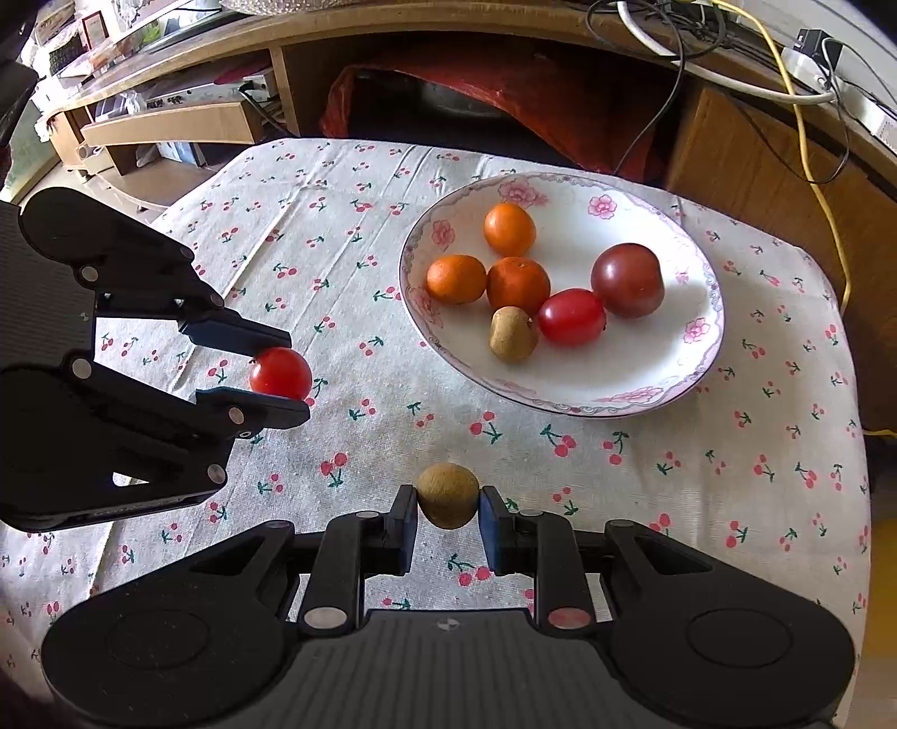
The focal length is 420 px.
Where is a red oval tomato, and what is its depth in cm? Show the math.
Location: (571, 317)
Opposite edges: (563, 291), (580, 344)
Apparent size = sqrt((580 - 563)**2 + (344 - 291)**2) = 56 px
True size ~ 2.7 cm
Depth = focal length * true size / apparent size = 420 * 2.7 / 56 = 20.2 cm
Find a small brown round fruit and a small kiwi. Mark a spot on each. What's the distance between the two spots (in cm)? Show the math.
Small brown round fruit: pixel (447, 487), depth ~ 13.9 cm
Small kiwi: pixel (512, 332), depth ~ 18.4 cm
Gap in the image plane ~ 6.6 cm
Depth gap = 18.4 - 13.9 = 4.5 cm
Distance = sqrt(gap in the image plane**2 + depth gap**2) = sqrt(6.6**2 + 4.5**2) = 8.0 cm
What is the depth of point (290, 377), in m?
0.165
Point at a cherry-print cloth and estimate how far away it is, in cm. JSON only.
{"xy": [749, 469], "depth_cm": 17.3}
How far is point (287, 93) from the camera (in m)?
0.332
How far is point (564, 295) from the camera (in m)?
0.194
